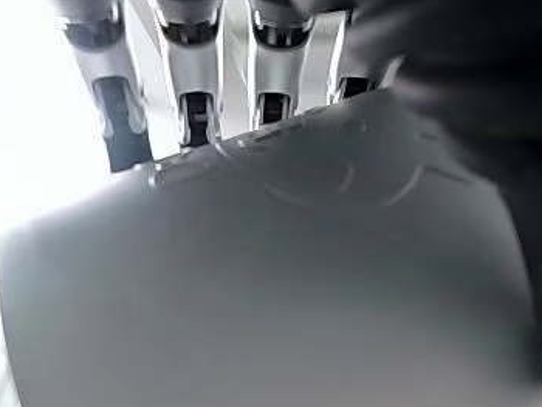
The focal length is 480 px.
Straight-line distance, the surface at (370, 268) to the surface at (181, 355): 0.038 m.
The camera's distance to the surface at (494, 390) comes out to 0.092 m.
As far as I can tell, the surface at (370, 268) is 0.088 m from the camera.
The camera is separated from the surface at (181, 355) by 0.088 m.
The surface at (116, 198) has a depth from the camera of 0.098 m.
